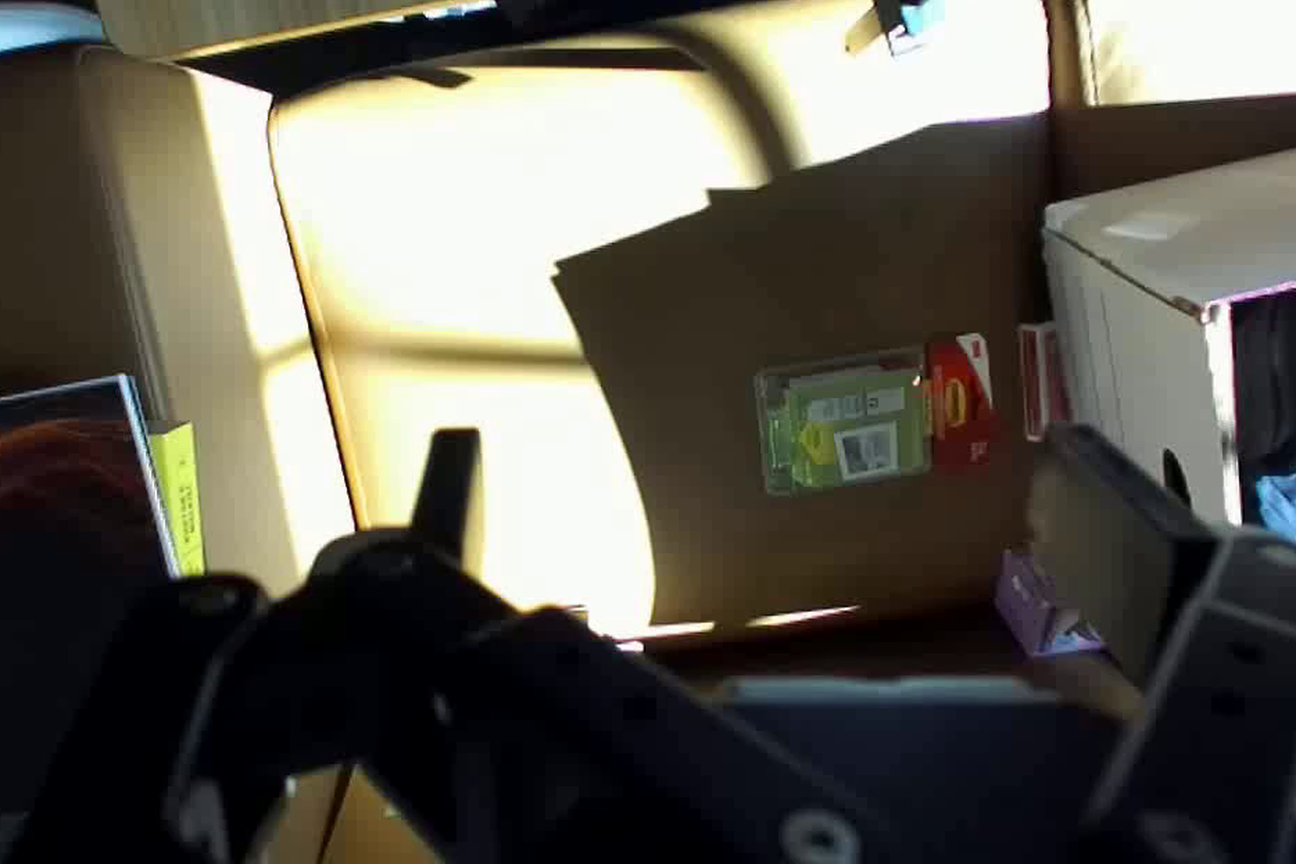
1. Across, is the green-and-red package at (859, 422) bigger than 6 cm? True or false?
True.
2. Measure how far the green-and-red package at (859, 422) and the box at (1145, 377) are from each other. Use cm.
About 20.2 cm.
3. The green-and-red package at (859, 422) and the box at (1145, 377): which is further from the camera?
The green-and-red package.
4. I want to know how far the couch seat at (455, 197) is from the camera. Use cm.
About 74.3 cm.
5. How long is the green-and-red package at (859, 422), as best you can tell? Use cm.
About 17.2 cm.
